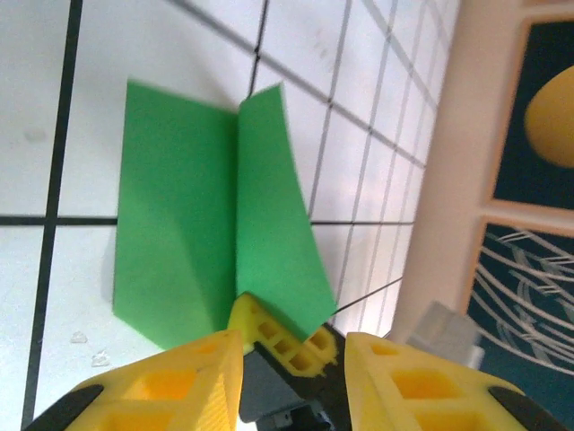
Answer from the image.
Give me the range from the camera to the surface at (296, 228). Measure in centimetres. Digits only. 15.6
So how far is the surface at (535, 169) from the paper at (180, 233) (centimetres)? Digits only. 63.7
Seen from the camera, which is farther off, the surface at (487, 334) or the paper at (180, 233)? surface at (487, 334)
Which is nearer to the camera, would you say: the surface at (317, 364) or the surface at (535, 169)? surface at (317, 364)
How far from the camera would you say the surface at (356, 136) is (centimetres)? Digits only. 35.0
